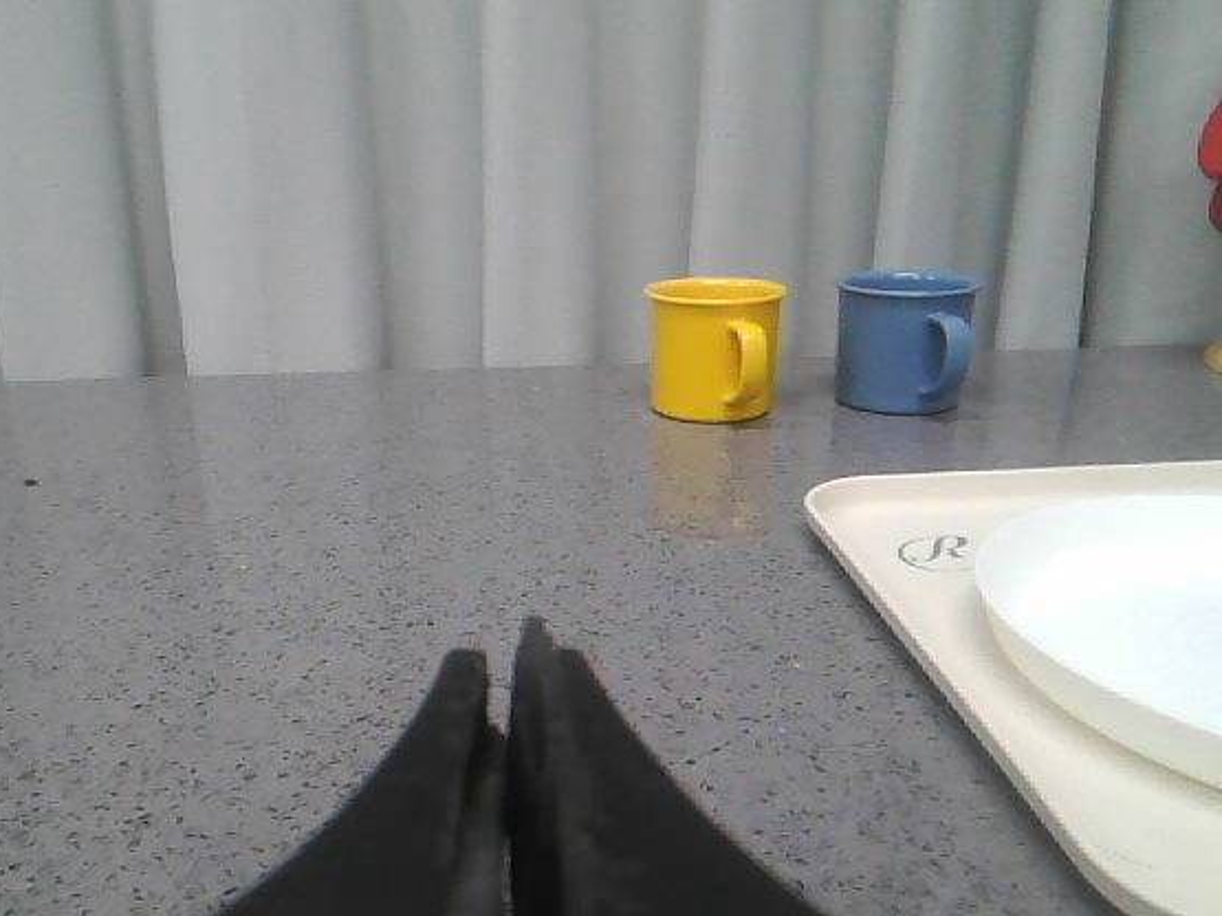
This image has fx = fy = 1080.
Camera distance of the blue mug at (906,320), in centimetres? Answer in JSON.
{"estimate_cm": 56.0}
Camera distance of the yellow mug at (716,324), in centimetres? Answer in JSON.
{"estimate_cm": 55.1}
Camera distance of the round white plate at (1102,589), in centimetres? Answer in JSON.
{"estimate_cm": 36.6}
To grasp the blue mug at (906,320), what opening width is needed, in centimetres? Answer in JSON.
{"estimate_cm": 7.0}
